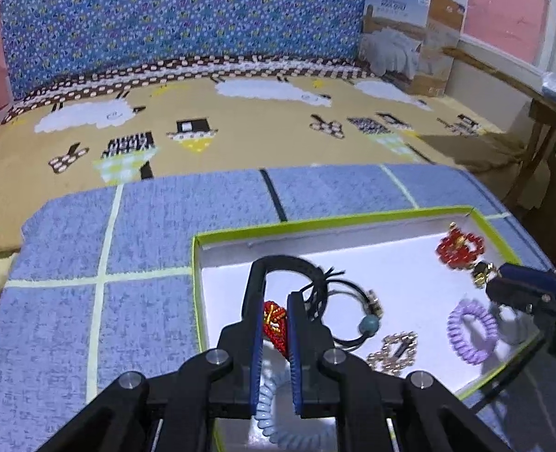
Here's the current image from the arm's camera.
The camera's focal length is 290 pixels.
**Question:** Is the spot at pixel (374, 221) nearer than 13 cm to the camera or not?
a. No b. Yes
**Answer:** a

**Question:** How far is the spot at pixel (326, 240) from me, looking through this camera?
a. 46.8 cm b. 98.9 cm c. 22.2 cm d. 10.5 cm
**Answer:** c

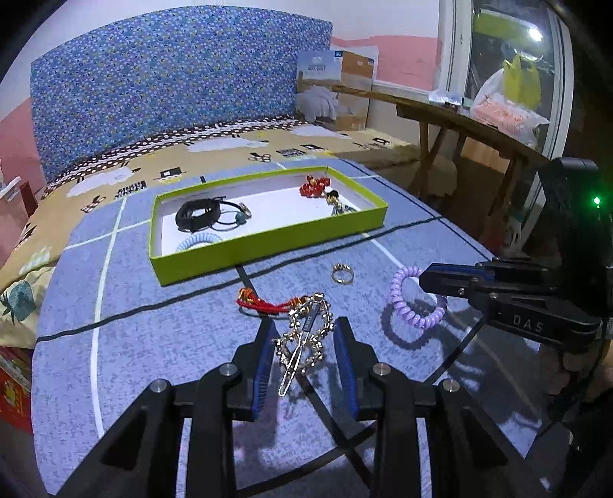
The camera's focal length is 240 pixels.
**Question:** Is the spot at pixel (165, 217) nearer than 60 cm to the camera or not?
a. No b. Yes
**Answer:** b

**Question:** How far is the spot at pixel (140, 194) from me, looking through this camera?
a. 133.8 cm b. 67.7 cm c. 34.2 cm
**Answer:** c

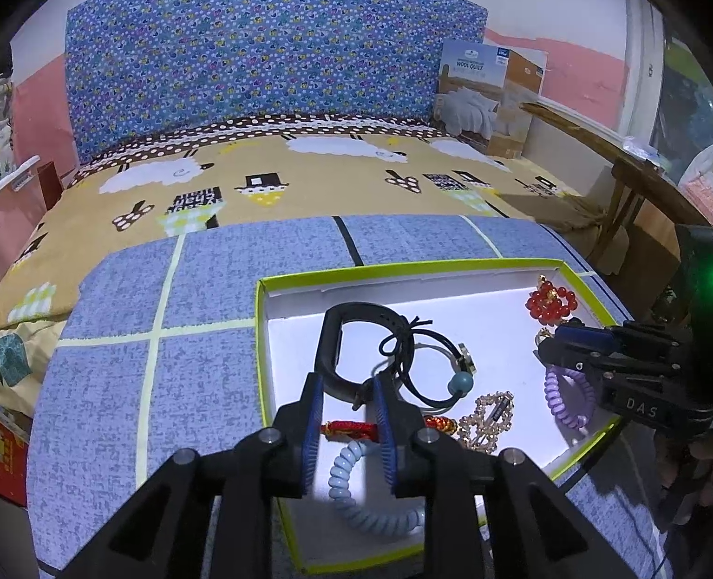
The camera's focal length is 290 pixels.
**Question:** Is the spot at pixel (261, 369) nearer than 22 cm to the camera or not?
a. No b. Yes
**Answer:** b

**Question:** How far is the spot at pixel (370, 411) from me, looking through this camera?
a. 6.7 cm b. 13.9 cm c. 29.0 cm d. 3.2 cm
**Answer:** b

